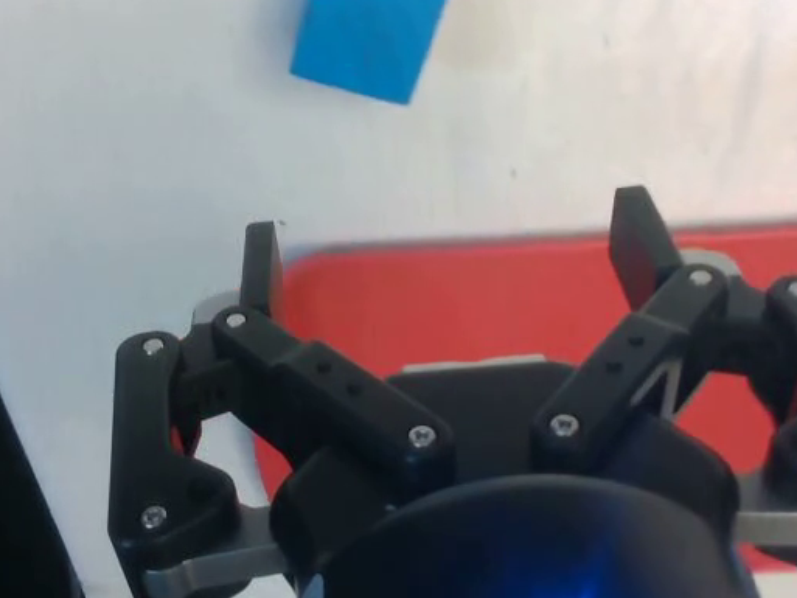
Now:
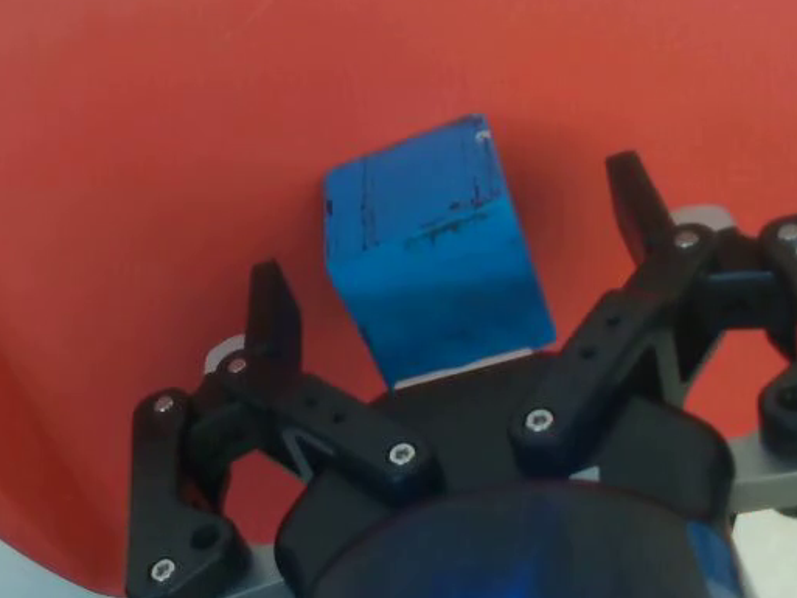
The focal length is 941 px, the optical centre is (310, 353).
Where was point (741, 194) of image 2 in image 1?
[734, 414]
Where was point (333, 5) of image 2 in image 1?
[549, 306]
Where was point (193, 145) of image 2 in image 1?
[456, 353]
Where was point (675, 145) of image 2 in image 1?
[704, 387]
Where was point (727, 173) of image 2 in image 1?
[729, 403]
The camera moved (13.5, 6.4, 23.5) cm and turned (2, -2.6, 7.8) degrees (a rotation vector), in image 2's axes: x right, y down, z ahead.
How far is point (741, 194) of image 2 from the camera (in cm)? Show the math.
Same point in image 1: (734, 414)
Lens distortion: small
Corrected for the turn = (734, 414) rotated by (-2, 2.6, -7.8) degrees = (794, 386)
Shift in y = 386 − 194 = 192 px
Pixels from centre = 386 − 353 = 33 px
Depth = (focal length × move down − pixels from centre × move ahead) ÷ shift = (941 × 6.4 − 33 × 23.5) ÷ 192 = (6022.4 − 775.5) ÷ 192 = 5246.9 ÷ 192 = 27.3 cm
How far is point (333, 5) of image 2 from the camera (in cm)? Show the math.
Same point in image 1: (549, 306)
Lens distortion: small
Corrected for the turn = (549, 306) rotated by (-2, 2.6, -7.8) degrees = (588, 303)
Shift in y = 303 − 5 = 298 px
Pixels from centre = 303 − 353 = -50 px
Depth = (focal length × move down − pixels from centre × move ahead) ÷ shift = (941 × 6.4 − (-50) × 23.5) ÷ 298 = (6022.4 − (-1175)) ÷ 298 = 7197.4 ÷ 298 = 24.2 cm
